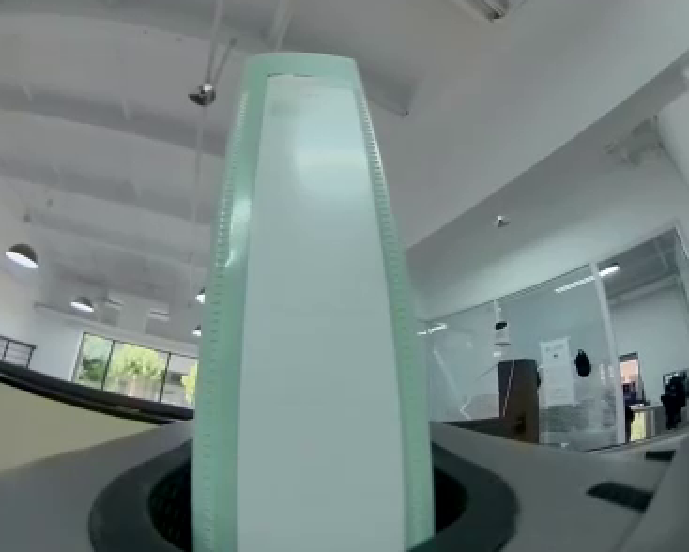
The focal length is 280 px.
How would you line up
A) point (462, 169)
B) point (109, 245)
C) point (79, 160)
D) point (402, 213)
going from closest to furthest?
point (462, 169) < point (402, 213) < point (79, 160) < point (109, 245)

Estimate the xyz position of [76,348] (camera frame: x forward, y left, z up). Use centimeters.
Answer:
(408.8, 530.7, -149.5)

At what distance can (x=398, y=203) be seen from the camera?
2.29 m

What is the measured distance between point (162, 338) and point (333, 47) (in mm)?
5850

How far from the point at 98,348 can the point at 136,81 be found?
511.4 cm

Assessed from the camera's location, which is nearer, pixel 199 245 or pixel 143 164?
pixel 143 164

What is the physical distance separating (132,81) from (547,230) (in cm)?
466.6

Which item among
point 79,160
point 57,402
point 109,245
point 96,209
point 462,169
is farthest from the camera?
point 109,245

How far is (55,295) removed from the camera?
3.90 meters

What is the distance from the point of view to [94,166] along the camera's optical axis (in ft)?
9.05

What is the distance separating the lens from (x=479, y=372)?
3379mm

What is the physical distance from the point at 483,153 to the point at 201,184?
10.490 feet

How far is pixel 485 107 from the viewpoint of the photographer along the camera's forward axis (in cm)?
162.6

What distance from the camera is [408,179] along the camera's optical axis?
2240 millimetres

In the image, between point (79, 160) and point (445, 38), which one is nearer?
point (445, 38)

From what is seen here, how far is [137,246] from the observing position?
13.707 ft

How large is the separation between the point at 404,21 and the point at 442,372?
4.04 metres

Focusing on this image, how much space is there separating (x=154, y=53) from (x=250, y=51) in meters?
0.98

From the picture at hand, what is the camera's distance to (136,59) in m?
1.80

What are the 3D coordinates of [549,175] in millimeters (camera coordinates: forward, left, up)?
(1358, -1121, 533)

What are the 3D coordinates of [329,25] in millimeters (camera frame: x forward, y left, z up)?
(1783, 53, 1951)

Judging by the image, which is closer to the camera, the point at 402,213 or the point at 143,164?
the point at 402,213

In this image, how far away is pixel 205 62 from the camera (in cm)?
199.7
